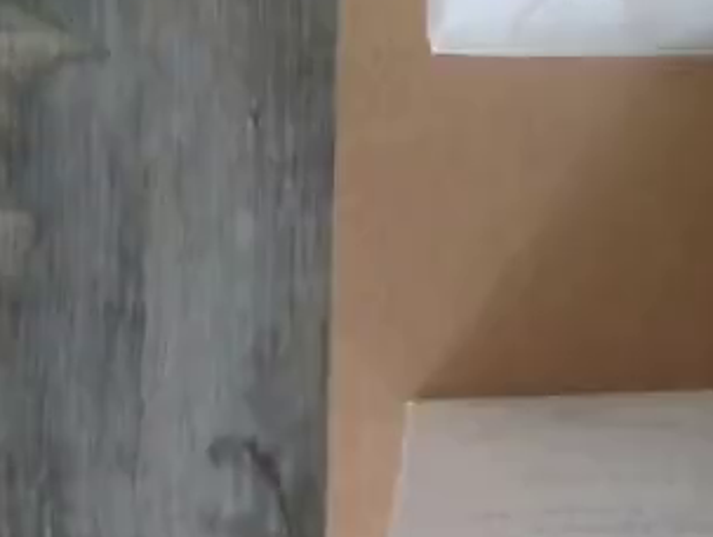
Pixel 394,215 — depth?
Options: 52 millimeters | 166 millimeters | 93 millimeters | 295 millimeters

295 millimeters

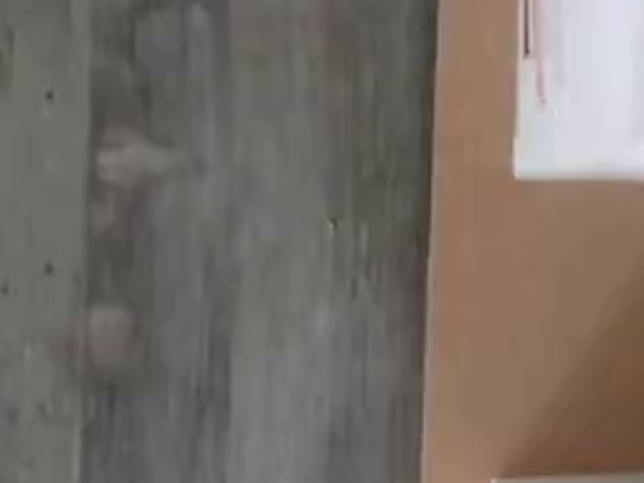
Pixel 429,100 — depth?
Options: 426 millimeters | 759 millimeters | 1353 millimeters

426 millimeters

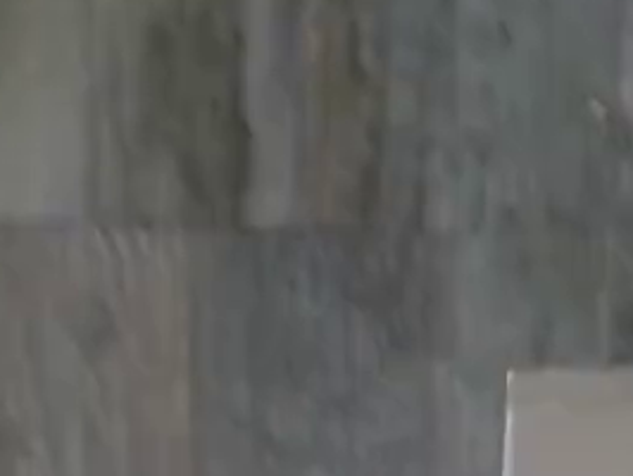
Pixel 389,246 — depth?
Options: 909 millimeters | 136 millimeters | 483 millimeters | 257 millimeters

483 millimeters

